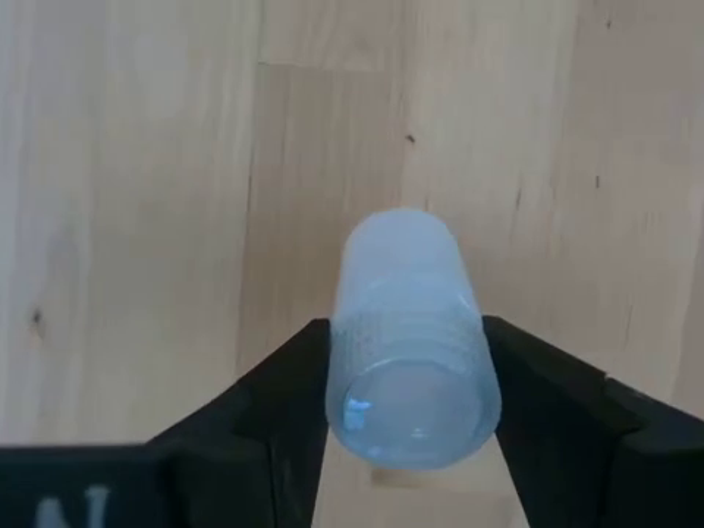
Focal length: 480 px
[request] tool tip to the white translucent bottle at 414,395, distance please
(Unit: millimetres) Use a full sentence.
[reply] From the fingertips, the distance to the white translucent bottle at 414,395 comes to 25 mm.
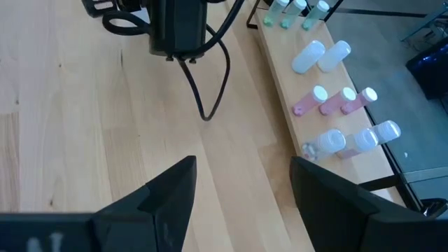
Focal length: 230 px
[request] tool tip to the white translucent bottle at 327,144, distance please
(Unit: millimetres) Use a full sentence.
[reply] From the fingertips, the distance to the white translucent bottle at 327,144 comes to 260 mm.
